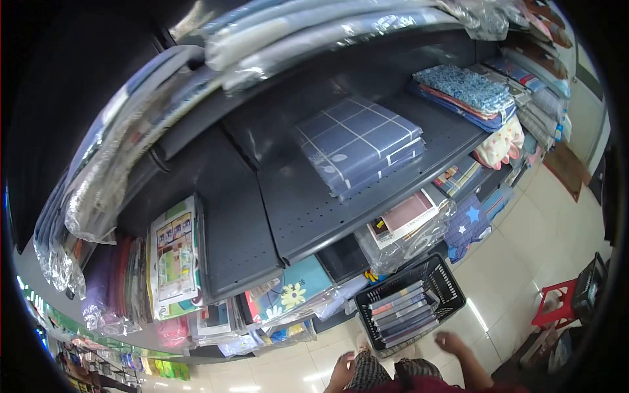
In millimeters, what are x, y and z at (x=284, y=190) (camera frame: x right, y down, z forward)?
(-75, -7, 537)

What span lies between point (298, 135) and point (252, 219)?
256mm

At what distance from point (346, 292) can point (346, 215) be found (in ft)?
1.967

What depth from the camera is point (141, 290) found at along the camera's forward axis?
18.04 inches

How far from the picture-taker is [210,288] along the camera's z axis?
0.413 meters

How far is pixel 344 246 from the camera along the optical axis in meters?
0.725

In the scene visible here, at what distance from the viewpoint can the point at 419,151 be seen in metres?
0.425

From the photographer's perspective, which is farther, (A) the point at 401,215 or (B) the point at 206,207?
(B) the point at 206,207

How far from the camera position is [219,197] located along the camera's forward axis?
62.7cm

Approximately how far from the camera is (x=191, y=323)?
615mm

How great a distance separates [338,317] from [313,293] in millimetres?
716

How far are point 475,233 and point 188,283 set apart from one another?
1.138 metres

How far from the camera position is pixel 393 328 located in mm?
633

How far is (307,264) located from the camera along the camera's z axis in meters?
0.627

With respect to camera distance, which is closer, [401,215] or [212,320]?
[401,215]

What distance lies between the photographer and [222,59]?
0.129 meters

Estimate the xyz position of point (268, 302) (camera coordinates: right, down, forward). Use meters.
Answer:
(-0.145, 0.358, 0.577)

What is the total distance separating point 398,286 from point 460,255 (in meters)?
0.352

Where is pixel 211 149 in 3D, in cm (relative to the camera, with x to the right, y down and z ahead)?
(-41.2, -17.9, 72.9)

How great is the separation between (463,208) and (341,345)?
1085 mm

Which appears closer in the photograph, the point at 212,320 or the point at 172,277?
the point at 172,277
